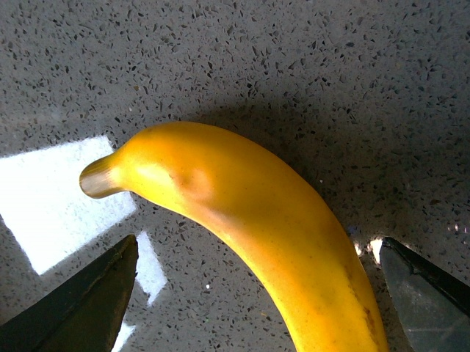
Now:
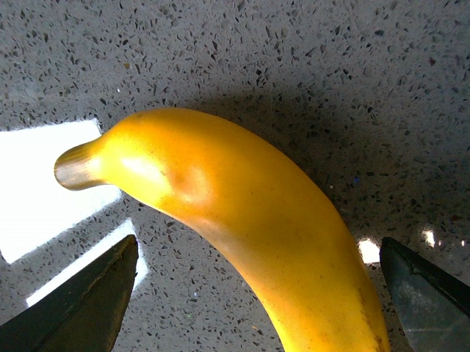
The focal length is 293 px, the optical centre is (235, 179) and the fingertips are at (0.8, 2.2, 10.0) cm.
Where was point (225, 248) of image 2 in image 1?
[228, 237]
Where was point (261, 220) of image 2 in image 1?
[256, 211]
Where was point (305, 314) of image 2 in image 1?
[300, 290]
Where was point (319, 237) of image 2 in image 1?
[306, 222]
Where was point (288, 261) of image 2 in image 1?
[281, 244]
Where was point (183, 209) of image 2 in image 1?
[190, 206]
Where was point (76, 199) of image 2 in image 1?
[98, 207]
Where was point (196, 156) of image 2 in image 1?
[198, 161]
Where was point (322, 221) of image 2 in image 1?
[308, 209]
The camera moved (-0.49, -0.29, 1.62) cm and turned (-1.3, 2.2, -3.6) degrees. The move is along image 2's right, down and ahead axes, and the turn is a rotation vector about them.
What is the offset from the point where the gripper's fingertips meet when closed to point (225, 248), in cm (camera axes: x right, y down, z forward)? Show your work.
Same point in image 1: (228, 237)
Lens distortion: small
With the camera's turn undone = (228, 237) rotated by (1.3, -2.2, 3.6) degrees = (213, 229)
Disparity in y = 229 - 248 = -19 px
Pixels from centre = 229 - 179 = 50 px
Depth = (focal length * move down - pixels from centre * move ahead) / disparity = (293 * (-0.29) - 50 * 1.62) / (-19) = (-84.97 - 81) / (-19) = -165.97 / (-19) = 8.7 cm
Right of the camera = (x - centre x) * depth / focal length = (225 - 235) * 8.7 / 293 = -0.3 cm
Down from the camera = (y - centre y) * depth / focal length = (248 - 179) * 8.7 / 293 = 2.0 cm
Offset = (right, down, depth) - fingertips = (-0.3, 2.0, 8.7) - (0.8, 2.2, 10.0) = (-1.1, -0.2, -1.3) cm
Between the fingers? yes
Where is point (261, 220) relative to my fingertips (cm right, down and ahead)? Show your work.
Same point in image 1: (256, 211)
Lens distortion: small
With the camera's turn undone = (256, 211) rotated by (1.3, -2.2, 3.6) degrees = (243, 205)
Disparity in x = 243 - 261 = -18 px
Pixels from centre = 243 - 235 = 8 px
Depth = (focal length * move right - pixels from centre * move ahead) / disparity = (293 * (-0.49) - 8 * 1.62) / (-18) = (-143.57 - 12.96) / (-18) = -156.53 / (-18) = 8.7 cm
Right of the camera = (x - centre x) * depth / focal length = (261 - 235) * 8.7 / 293 = 0.8 cm
Down from the camera = (y - centre y) * depth / focal length = (220 - 179) * 8.7 / 293 = 1.2 cm
Offset = (right, down, depth) - fingertips = (0.8, 1.2, 8.7) - (0.8, 2.2, 10.0) = (0.0, -1.0, -1.3) cm
Between the fingers? maybe
